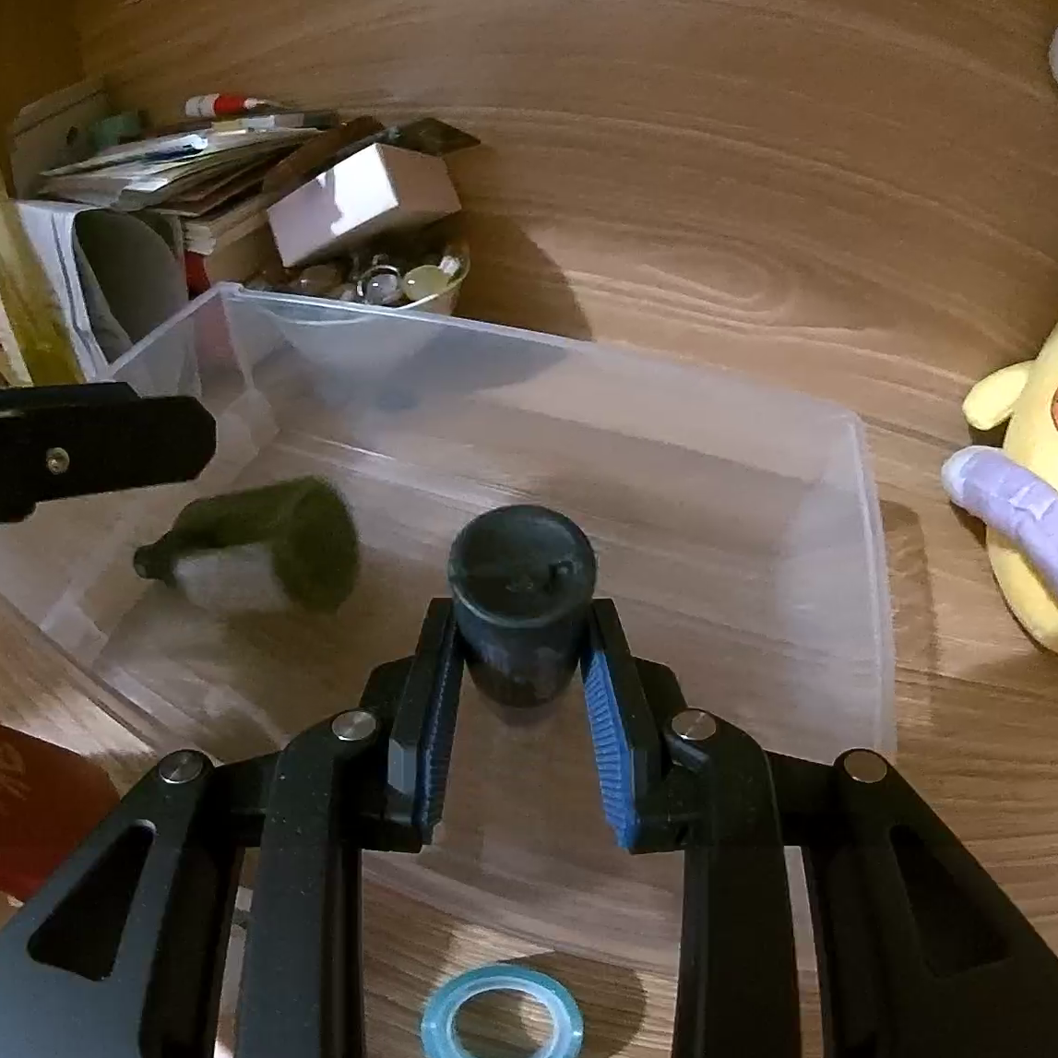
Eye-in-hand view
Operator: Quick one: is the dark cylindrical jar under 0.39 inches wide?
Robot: Nope
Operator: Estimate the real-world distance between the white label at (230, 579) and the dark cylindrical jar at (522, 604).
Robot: 4.1 inches
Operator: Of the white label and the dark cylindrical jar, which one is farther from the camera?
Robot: The white label
